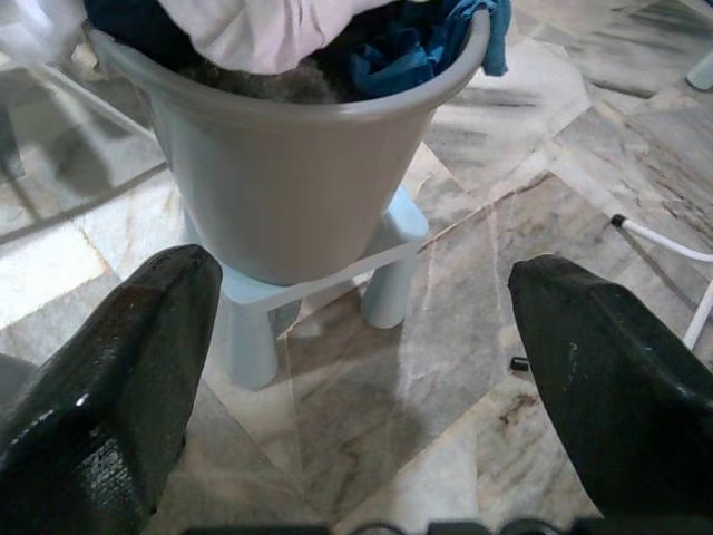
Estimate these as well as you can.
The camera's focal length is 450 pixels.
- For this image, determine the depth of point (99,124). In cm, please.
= 104.9
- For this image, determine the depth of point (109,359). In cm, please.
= 6.0
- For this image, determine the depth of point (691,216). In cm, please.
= 116.4
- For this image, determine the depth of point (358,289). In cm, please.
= 92.3
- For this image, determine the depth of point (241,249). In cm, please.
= 52.2
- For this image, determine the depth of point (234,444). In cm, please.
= 75.6
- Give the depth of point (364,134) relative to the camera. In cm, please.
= 33.6
